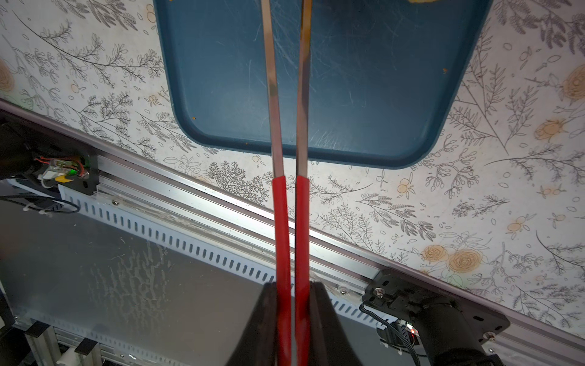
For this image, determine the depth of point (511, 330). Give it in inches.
About 12.1 inches.
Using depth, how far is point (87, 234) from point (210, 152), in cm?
About 27.5 centimeters.
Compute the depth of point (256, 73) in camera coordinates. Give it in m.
About 0.202 meters.
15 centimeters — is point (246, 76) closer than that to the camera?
No.
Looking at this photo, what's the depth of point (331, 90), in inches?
About 7.9 inches.
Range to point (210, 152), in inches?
About 9.9 inches.
